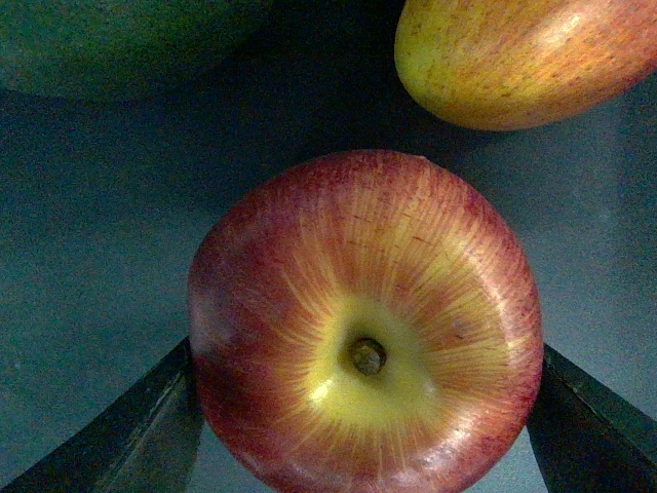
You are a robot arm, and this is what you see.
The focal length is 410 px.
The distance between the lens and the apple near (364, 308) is 7 cm.
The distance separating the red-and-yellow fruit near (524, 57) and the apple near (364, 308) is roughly 6 cm.
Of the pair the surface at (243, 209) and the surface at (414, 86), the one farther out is the surface at (414, 86).
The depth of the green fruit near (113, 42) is 9 cm.
